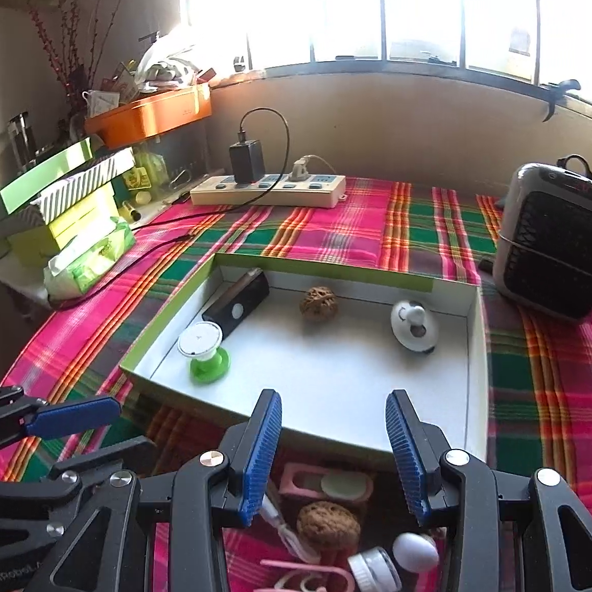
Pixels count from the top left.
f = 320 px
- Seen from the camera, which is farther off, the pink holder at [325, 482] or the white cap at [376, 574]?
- the pink holder
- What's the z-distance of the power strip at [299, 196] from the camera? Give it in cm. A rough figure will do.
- about 41cm
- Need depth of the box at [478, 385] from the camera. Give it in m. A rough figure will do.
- about 0.18m
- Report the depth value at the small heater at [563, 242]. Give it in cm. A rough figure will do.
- about 20cm
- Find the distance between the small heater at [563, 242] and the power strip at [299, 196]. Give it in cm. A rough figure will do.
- about 33cm
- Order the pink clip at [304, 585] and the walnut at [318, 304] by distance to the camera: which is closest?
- the pink clip
